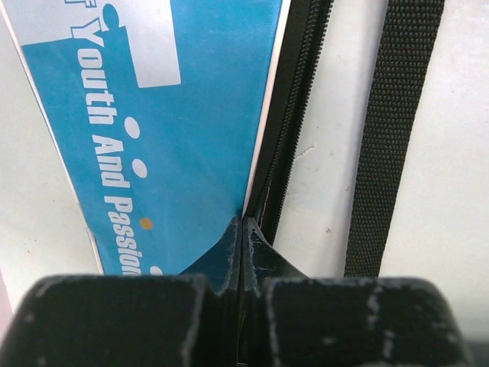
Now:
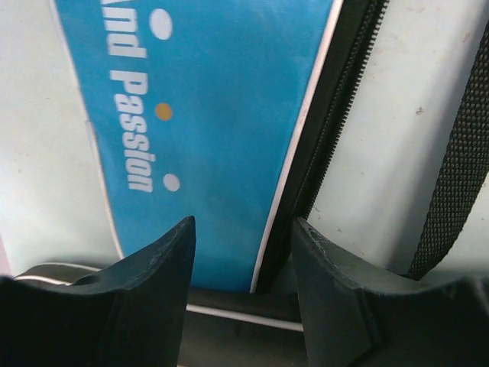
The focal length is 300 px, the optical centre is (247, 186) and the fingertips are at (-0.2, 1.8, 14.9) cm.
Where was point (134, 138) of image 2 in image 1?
[124, 240]
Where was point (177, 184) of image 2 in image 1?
[160, 273]
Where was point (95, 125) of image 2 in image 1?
[94, 232]
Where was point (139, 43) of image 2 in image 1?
[124, 178]
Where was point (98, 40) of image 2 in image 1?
[94, 175]
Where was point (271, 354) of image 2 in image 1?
out of view
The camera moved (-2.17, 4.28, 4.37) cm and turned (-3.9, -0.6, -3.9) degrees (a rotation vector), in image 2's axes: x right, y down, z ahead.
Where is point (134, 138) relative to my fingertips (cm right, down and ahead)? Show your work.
Match in image 1: (124, 240)
Lens distortion: small
Without the rotation = (124, 240) rotated by (3.9, 0.6, 3.9) degrees = (126, 211)
Disparity in y = 211 - 138 = 73 px
Pixels from centre = 211 - 186 = 25 px
Depth = (focal length * move down - pixels from centre * move ahead) / disparity = (300 * 4.28 - 25 * 4.37) / 73 = (1284 - 109.25) / 73 = 1174.75 / 73 = 16.1 cm
Right of the camera = (x - centre x) * depth / focal length = (134 - 247) * 16.1 / 300 = -6.1 cm
Down from the camera = (y - centre y) * depth / focal length = (138 - 186) * 16.1 / 300 = -2.6 cm
From the fingertips = (right, down, depth) - fingertips = (-6.1, -2.6, 16.1) - (-0.2, 1.8, 14.9) = (-5.9, -4.4, 1.2) cm
Between the fingers? no
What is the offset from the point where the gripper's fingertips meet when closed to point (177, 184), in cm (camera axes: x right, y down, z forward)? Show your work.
Match in image 1: (160, 273)
Lens distortion: small
Without the rotation = (160, 273) rotated by (3.9, 0.6, 3.9) degrees = (160, 245)
Disparity in y = 245 - 184 = 61 px
Pixels from centre = 245 - 186 = 59 px
Depth = (focal length * move down - pixels from centre * move ahead) / disparity = (300 * 4.28 - 59 * 4.37) / 61 = (1284 - 257.83) / 61 = 1026.17 / 61 = 16.8 cm
Right of the camera = (x - centre x) * depth / focal length = (177 - 247) * 16.8 / 300 = -3.9 cm
Down from the camera = (y - centre y) * depth / focal length = (184 - 186) * 16.8 / 300 = -0.1 cm
From the fingertips = (right, down, depth) - fingertips = (-3.9, -0.1, 16.8) - (-0.2, 1.8, 14.9) = (-3.7, -1.9, 1.9) cm
Between the fingers? no
